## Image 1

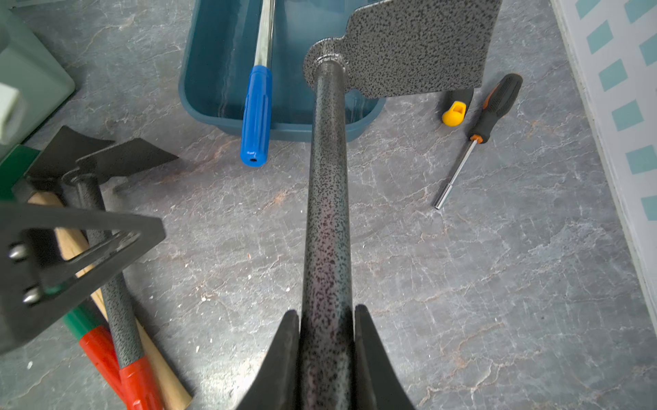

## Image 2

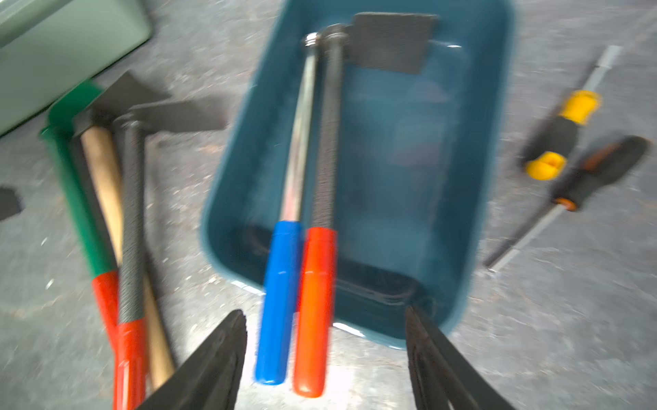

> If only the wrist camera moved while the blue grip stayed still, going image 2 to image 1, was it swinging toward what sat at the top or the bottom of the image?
the bottom
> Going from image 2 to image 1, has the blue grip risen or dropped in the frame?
risen
